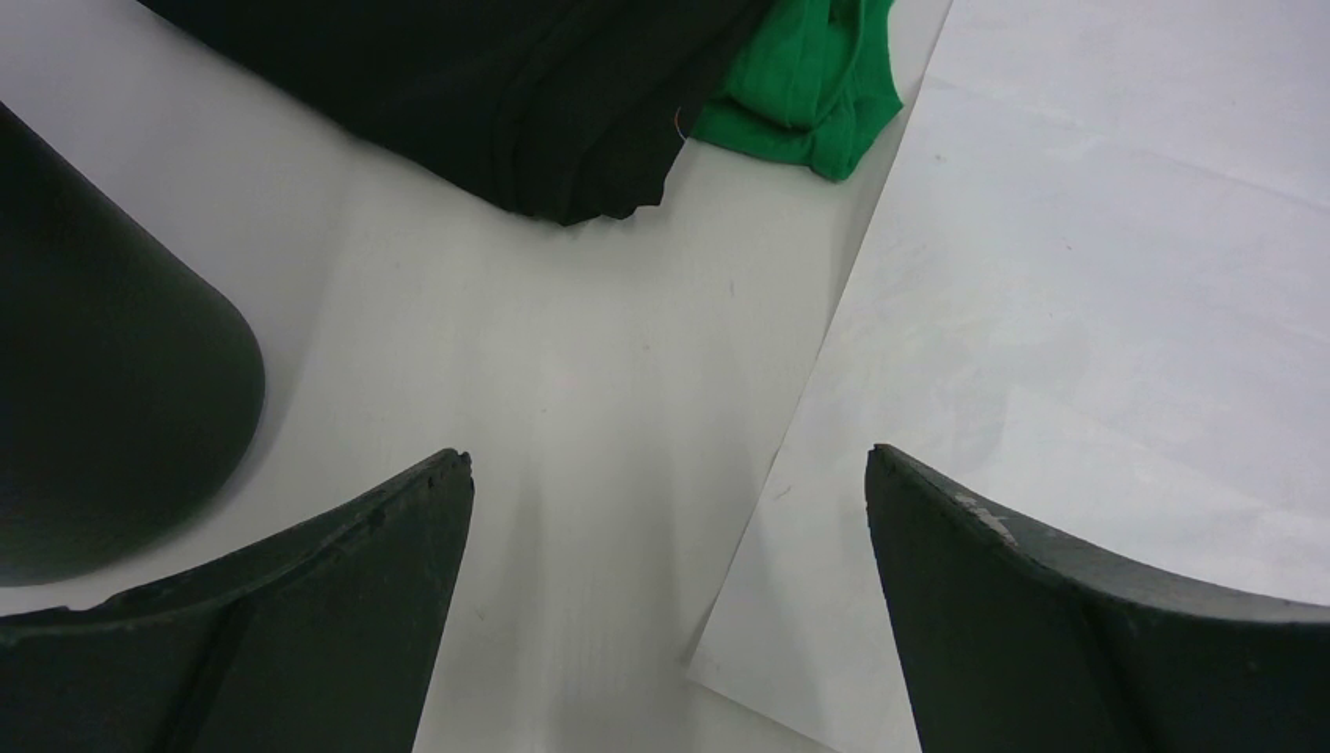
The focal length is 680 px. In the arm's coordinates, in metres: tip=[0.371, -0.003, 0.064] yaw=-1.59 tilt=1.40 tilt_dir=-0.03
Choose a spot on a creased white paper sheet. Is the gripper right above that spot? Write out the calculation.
Creased white paper sheet: at (1078, 345)
Where the gripper would land: (666, 532)
Gap right in the picture ≈ 0.139 m
Gap up in the picture ≈ 0.062 m
Picture right, in the arm's axes = (cos(yaw), sin(yaw)) = (cos(-1.59), sin(-1.59)) = (-0.019, -1.000)
Picture up, in the arm's axes = (-sin(yaw), cos(yaw)) = (1.000, -0.019)
Move = gap right × picture right + gap up × picture up = 0.139 × (-0.019, -1.000) + 0.062 × (1.000, -0.019) = (0.059, -0.140) m
New position = tip + move = (0.371, -0.003) + (0.059, -0.140) = (0.430, -0.143) m
Distance to move = √(0.059² + (-0.140)²) = 0.152 m
Lined up (within 0.02 m)? 0.152 ≥ 0.02, so no
